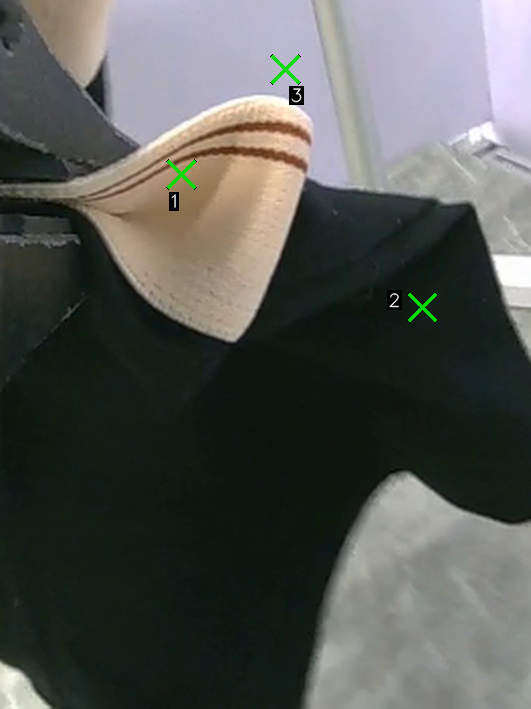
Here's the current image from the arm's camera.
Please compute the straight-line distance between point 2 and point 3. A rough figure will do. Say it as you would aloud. fifty-one centimetres
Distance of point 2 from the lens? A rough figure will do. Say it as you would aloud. sixteen centimetres
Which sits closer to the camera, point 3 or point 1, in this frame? point 1
